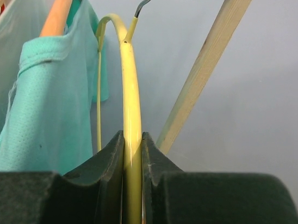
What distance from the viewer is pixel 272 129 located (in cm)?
39.0

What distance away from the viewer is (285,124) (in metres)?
0.379

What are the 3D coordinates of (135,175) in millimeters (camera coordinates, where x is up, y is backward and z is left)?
(-34, -114, 8)

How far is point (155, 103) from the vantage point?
437mm

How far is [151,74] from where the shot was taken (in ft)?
1.347

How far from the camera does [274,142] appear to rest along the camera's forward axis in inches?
15.80

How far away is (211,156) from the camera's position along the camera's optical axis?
18.20 inches

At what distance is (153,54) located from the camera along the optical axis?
39.1 centimetres

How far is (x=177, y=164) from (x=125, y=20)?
33.2cm

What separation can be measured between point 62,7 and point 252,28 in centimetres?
28.7

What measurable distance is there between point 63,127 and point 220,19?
0.149 m

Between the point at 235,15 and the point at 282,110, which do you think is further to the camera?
the point at 282,110

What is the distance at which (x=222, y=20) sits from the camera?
0.557ft

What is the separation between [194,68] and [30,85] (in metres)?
0.144

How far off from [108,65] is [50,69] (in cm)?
31.6

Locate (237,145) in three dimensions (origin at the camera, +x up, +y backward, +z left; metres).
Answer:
(-0.068, -0.429, -0.177)

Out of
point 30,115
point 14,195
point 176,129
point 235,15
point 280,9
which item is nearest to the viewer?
point 14,195

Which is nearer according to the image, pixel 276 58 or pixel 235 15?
pixel 235 15

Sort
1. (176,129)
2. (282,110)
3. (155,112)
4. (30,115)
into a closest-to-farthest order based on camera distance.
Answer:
(30,115), (176,129), (282,110), (155,112)

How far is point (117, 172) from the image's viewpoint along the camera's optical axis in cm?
9.4

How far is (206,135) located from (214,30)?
0.293m

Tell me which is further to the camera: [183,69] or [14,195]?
[183,69]

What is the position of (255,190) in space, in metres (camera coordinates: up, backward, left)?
(-0.012, -0.032, -0.016)
